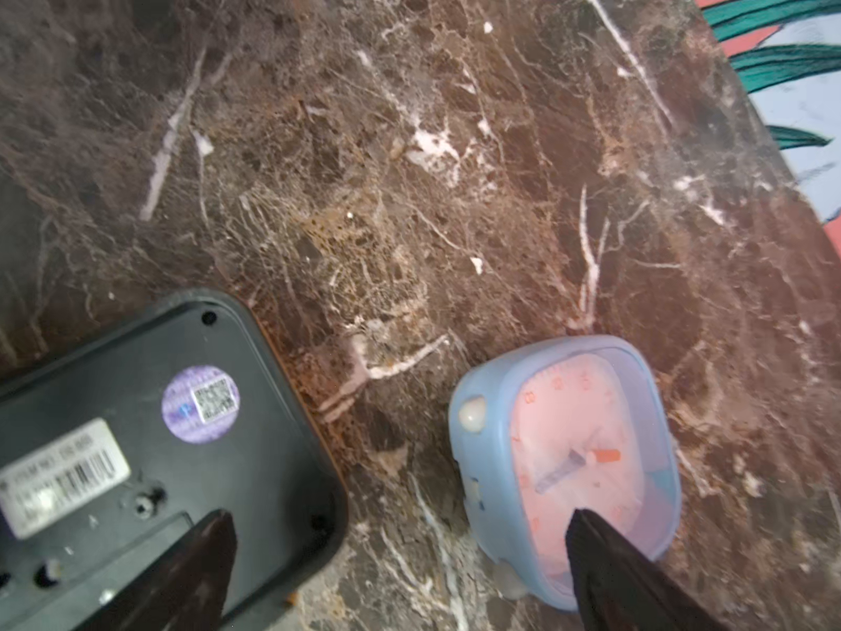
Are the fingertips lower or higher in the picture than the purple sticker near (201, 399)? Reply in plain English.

In the picture, the fingertips appear lower than the purple sticker near (201, 399).

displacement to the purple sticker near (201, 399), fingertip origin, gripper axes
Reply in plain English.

Move the gripper 7 cm to the left, 1 cm up and 3 cm forward.

